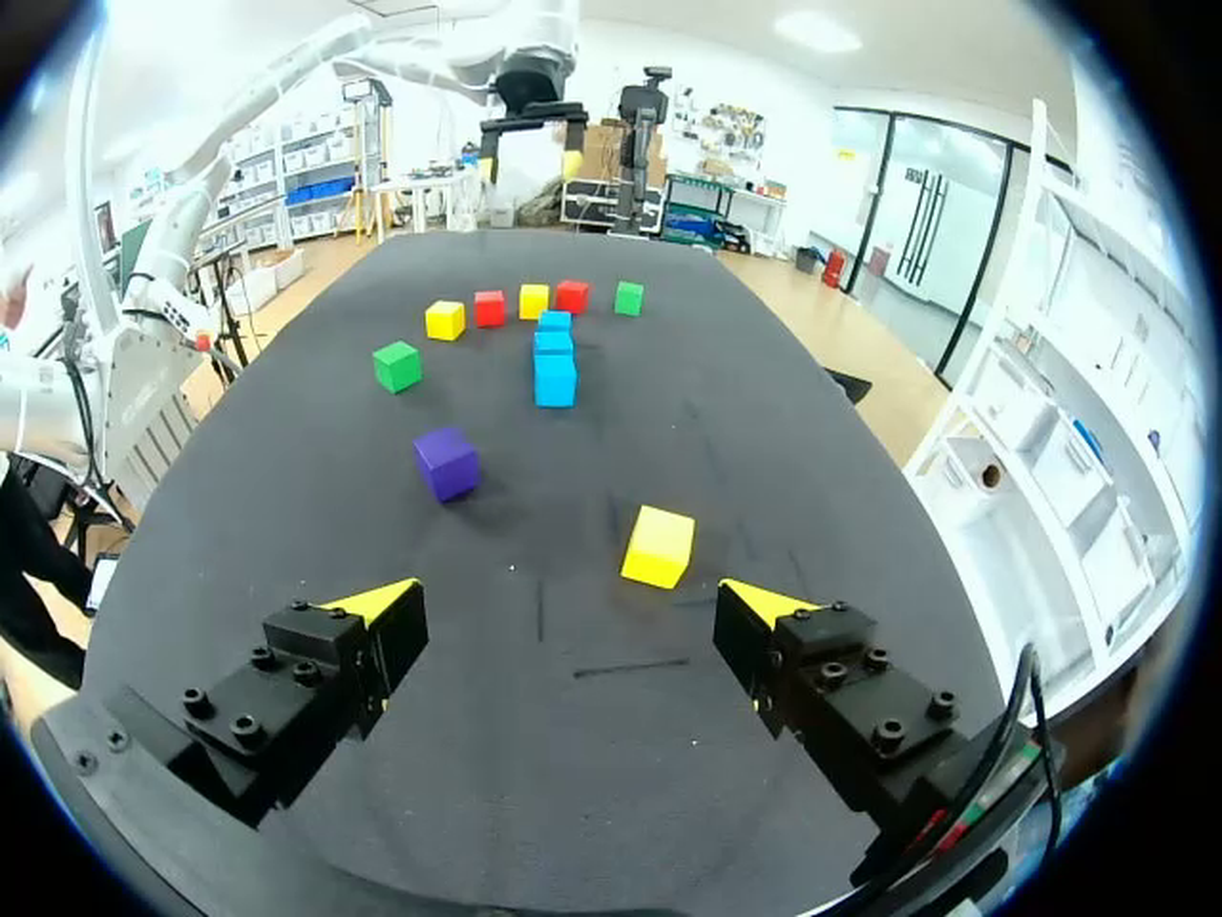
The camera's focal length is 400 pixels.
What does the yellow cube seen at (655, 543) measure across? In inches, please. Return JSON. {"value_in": 1.3}
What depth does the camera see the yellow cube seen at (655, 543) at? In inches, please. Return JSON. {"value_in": 7.7}
